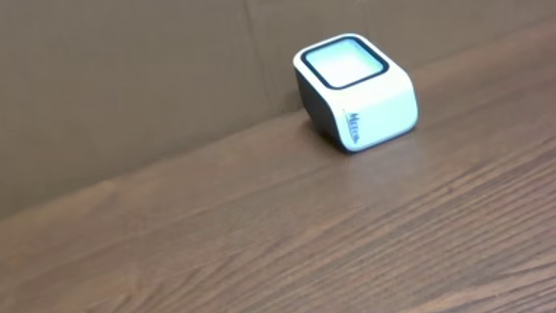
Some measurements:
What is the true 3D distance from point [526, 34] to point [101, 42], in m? 0.56 m
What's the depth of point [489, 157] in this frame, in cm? 45 cm
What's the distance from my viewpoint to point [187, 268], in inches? 16 in
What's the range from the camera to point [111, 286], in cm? 40 cm
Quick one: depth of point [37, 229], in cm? 53 cm
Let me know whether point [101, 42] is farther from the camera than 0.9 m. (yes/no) no
